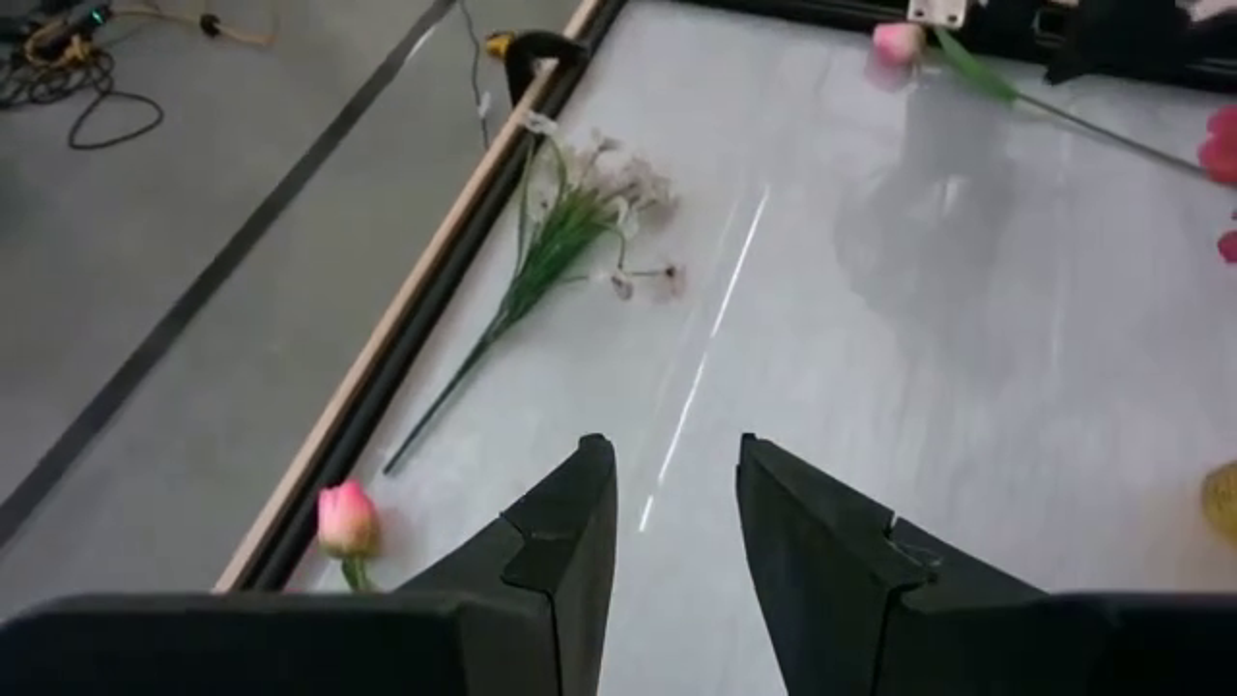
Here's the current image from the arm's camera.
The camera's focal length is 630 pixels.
For the pink tulip bud at pixel [345, 505], is its width over 1.6 cm?
Answer:
Yes.
Camera-to-pink tulip bud at pixel [345, 505] range in centimetres? Round it.
Answer:
The camera is 37 cm from the pink tulip bud at pixel [345, 505].
